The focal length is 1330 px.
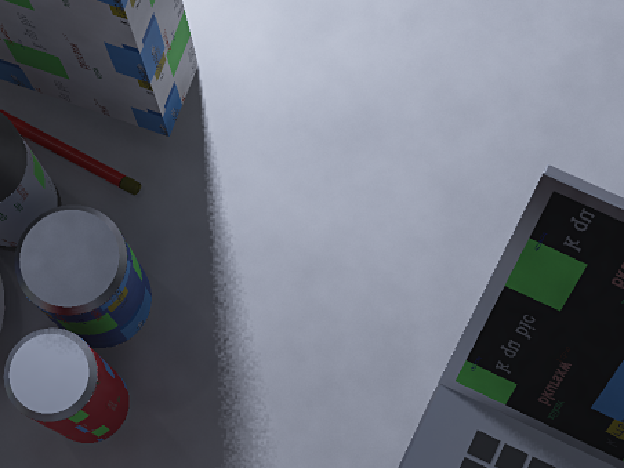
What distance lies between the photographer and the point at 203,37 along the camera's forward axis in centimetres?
92.8

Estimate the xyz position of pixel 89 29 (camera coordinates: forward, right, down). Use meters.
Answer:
(0.756, -0.127, -0.116)

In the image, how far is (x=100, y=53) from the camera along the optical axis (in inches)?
31.06

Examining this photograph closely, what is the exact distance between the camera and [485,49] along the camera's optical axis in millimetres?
923

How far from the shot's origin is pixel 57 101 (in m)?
0.92

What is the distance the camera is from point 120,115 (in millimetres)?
901

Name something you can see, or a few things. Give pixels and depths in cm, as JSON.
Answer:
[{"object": "pen", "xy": [73, 155], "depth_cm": 89.8}, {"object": "can", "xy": [65, 385], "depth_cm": 73.3}]

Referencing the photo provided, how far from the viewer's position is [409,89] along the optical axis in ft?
3.01

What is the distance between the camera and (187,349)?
0.87m

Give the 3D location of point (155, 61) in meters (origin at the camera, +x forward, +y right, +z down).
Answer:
(0.804, -0.095, -0.104)

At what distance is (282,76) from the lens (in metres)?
0.92
